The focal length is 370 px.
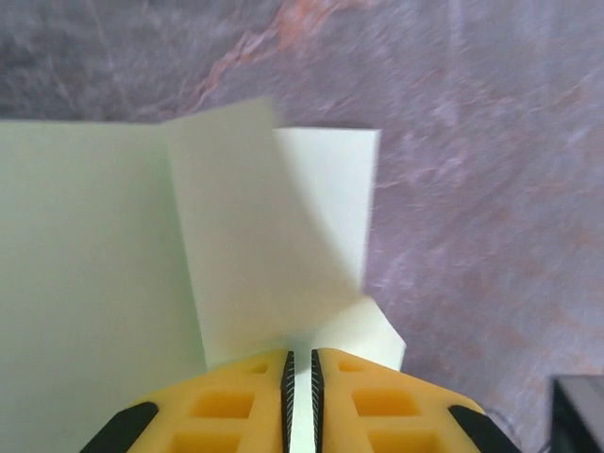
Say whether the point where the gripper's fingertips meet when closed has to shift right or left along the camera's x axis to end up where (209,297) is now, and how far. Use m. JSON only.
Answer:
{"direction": "left", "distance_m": 0.022}

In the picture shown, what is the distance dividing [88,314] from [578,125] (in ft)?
0.840

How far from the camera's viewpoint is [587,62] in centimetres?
19.3

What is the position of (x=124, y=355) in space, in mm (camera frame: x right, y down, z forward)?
(-36, 27, 77)

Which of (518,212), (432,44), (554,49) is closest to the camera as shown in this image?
(432,44)

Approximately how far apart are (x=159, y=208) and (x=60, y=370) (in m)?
0.036

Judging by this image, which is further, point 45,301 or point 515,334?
point 515,334

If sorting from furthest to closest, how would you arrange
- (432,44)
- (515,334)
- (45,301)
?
1. (515,334)
2. (432,44)
3. (45,301)

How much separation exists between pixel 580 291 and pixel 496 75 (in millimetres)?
268

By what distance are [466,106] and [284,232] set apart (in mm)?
88

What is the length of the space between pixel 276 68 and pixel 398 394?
72 mm

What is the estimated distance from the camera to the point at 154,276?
7.7cm

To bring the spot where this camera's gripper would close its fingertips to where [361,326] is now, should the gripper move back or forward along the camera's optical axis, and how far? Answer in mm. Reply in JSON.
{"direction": "forward", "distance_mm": 34}

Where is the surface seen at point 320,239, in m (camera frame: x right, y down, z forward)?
(0.006, 0.003, 0.104)

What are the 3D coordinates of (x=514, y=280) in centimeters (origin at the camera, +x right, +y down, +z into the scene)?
(12.3, 3.0, 20.9)

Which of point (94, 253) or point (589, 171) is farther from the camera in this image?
point (589, 171)

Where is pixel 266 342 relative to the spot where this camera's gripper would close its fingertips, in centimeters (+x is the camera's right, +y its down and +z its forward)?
(-1.0, -0.3, 0.8)

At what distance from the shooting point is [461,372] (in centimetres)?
19.5

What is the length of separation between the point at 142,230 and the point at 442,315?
0.136 metres

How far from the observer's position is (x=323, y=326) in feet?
0.375

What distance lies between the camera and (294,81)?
0.282 ft

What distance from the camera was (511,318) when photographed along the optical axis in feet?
0.726

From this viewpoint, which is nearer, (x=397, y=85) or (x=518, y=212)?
(x=397, y=85)

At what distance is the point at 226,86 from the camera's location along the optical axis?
0.076m

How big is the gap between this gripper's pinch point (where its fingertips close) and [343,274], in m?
0.031

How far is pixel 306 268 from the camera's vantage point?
0.103 metres

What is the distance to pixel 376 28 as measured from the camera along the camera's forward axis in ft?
0.319
